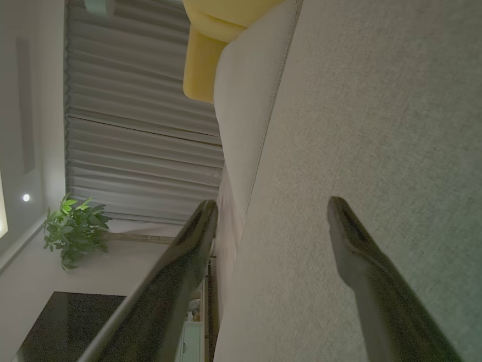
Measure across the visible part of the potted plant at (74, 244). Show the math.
Actual size ≈ 79.1 cm
Opposite edges: (73, 268), (78, 201)
Size in pixels = √((78 - 73)² + (268 - 201)²) = 67 px
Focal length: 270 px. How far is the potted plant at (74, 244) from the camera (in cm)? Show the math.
Depth = focal length · actual size / size in pixels = 270 · 79.1 / 67 = 318.8 cm
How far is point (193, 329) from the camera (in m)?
2.361
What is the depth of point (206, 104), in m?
3.623
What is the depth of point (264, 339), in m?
0.279
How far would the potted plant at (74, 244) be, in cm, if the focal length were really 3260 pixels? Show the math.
Depth = focal length · actual size / size in pixels = 3260 · 79.1 / 67 = 3848.7 cm
